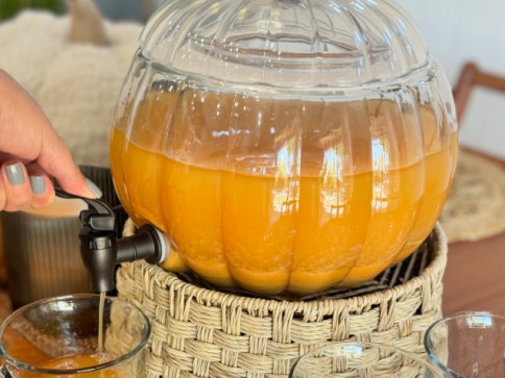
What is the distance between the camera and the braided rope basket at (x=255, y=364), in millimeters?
About 847 mm.
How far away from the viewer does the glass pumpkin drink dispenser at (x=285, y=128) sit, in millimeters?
About 826 mm.
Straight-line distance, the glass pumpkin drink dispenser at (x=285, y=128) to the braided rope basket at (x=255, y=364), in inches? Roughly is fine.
About 6 in.
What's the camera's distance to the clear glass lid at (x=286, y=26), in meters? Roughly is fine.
About 0.85 m.
